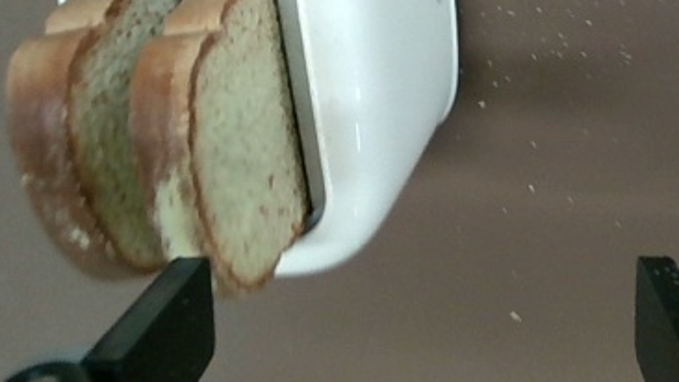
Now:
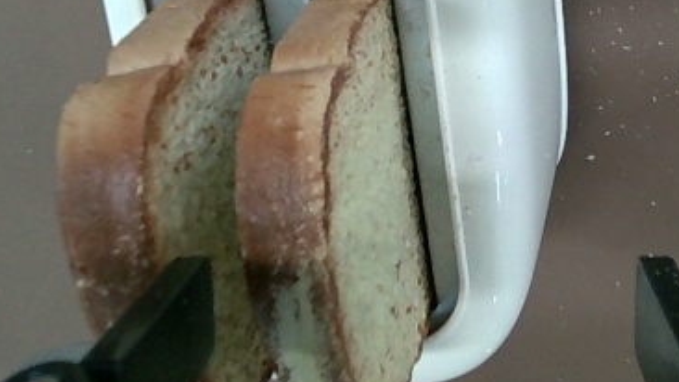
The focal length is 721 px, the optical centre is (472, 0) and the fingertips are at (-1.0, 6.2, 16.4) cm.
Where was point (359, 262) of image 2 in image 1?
[227, 171]
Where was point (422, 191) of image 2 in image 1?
[299, 125]
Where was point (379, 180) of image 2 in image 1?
[253, 115]
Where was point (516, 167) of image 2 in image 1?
[373, 108]
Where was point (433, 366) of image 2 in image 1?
[303, 256]
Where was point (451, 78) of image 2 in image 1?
[314, 40]
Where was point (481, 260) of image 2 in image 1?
[343, 177]
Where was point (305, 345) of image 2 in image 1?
[178, 222]
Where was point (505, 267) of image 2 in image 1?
[362, 183]
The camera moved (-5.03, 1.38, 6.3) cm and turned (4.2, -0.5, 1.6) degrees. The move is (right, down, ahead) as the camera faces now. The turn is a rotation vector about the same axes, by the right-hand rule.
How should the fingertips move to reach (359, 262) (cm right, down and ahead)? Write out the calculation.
Same point in image 1: (227, 171)
Lens distortion: small
With the camera's turn undone = (227, 171) rotated by (-4.2, 0.5, -1.6) degrees = (235, 234)
Parallax in x = 235 - 359 = -124 px
Pixels from centre = 235 - 472 = -237 px
Depth = (focal length * move right - pixels from centre * move ahead) / parallax = (721 * (-5.03) - (-237) * 6.3) / (-124) = (-3626.63 - (-1493.1)) / (-124) = -2133.53 / (-124) = 17.2 cm
Right of the camera = (x - centre x) * depth / focal length = (359 - 472) * 17.2 / 721 = -2.7 cm
Down from the camera = (y - centre y) * depth / focal length = (262 - 0) * 17.2 / 721 = 6.3 cm
Offset = (right, down, depth) - fingertips = (-2.7, 6.3, 17.2) - (-1.0, 6.2, 16.4) = (-1.7, 0.1, 0.8) cm
Between the fingers? maybe
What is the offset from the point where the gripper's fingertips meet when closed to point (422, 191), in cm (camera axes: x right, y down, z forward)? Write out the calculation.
Same point in image 1: (299, 125)
Lens distortion: small
With the camera's turn undone = (299, 125) rotated by (-4.2, 0.5, -1.6) degrees = (307, 185)
Parallax in x = 307 - 422 = -115 px
Pixels from centre = 307 - 472 = -165 px
Depth = (focal length * move right - pixels from centre * move ahead) / parallax = (721 * (-5.03) - (-165) * 6.3) / (-115) = (-3626.63 - (-1039.5)) / (-115) = -2587.13 / (-115) = 22.5 cm
Right of the camera = (x - centre x) * depth / focal length = (422 - 472) * 22.5 / 721 = -1.6 cm
Down from the camera = (y - centre y) * depth / focal length = (191 - 0) * 22.5 / 721 = 6.0 cm
Offset = (right, down, depth) - fingertips = (-1.6, 6.0, 22.5) - (-1.0, 6.2, 16.4) = (-0.6, -0.2, 6.1) cm
Between the fingers? no
